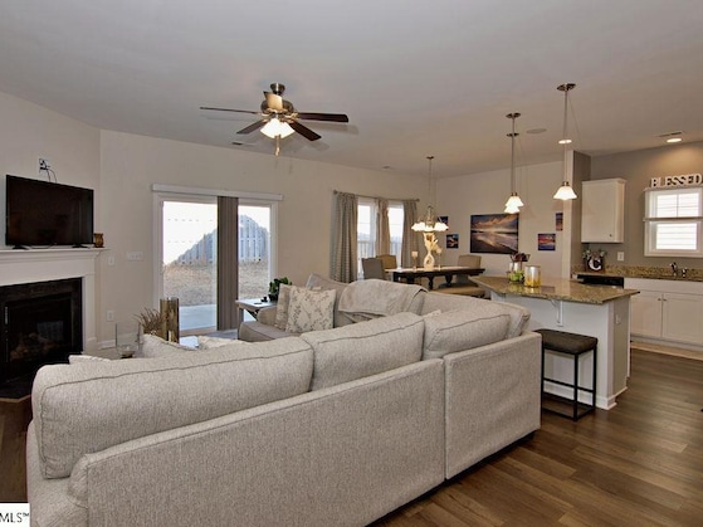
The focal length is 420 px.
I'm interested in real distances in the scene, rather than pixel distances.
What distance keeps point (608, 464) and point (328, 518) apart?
1.89 metres

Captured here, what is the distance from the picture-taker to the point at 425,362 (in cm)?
223

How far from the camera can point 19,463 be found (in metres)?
2.68

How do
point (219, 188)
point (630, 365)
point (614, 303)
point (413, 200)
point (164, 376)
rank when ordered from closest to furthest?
point (164, 376), point (614, 303), point (630, 365), point (219, 188), point (413, 200)

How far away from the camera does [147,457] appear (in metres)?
1.37

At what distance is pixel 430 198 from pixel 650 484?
7.22m

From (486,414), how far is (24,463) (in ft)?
9.48

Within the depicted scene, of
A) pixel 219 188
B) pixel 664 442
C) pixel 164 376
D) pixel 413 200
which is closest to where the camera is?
pixel 164 376

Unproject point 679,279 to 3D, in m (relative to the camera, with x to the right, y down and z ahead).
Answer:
(4.25, 0.21, 5.35)

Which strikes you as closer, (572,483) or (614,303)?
(572,483)

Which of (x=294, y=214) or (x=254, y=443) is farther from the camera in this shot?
(x=294, y=214)

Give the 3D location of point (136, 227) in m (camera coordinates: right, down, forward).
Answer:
(-2.84, -0.48, 5.62)

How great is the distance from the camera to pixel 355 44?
9.81 feet

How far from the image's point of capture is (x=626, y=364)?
388cm

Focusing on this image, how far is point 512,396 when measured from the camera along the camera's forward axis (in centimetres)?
267

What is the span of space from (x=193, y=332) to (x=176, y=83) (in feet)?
11.7

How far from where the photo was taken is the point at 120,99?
4206mm

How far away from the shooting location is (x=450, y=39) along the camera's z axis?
114 inches

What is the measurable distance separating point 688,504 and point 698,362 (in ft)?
11.0

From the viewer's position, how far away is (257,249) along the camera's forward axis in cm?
669

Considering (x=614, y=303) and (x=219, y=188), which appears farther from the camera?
(x=219, y=188)

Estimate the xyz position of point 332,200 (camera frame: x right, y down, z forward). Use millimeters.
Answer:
(-333, -1122, 7500)

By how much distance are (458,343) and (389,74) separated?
2340 mm
